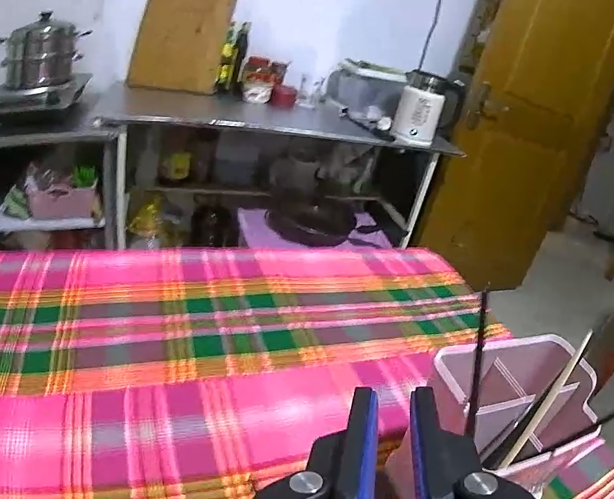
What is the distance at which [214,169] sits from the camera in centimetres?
152.5

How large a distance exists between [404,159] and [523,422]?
1516 millimetres

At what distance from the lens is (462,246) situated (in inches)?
70.54

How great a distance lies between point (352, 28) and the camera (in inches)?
59.24

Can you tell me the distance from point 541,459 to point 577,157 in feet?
6.448

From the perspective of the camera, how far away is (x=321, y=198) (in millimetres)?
1572

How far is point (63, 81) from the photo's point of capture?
41.72 inches

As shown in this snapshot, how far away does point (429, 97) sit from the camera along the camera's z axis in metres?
1.255

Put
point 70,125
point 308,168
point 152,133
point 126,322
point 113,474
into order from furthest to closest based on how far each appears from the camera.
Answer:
1. point 308,168
2. point 152,133
3. point 70,125
4. point 126,322
5. point 113,474

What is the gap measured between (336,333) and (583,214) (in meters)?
3.626

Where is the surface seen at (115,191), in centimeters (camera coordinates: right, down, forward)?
(-55.9, -17.4, 113.8)

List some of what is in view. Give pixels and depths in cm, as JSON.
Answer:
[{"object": "pink plaid cloth", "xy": [127, 360], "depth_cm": 40.5}, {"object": "yellow door", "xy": [549, 97], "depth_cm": 148.3}, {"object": "pink divided utensil holder", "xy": [542, 360], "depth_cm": 33.7}]

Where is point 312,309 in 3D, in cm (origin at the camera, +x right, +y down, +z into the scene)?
(0.6, 7.5, 53.8)

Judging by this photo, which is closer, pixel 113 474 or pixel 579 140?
pixel 113 474

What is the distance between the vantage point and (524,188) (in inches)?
68.18

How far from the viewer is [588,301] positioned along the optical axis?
2.199 meters

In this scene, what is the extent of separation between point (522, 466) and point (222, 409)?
26.7 cm
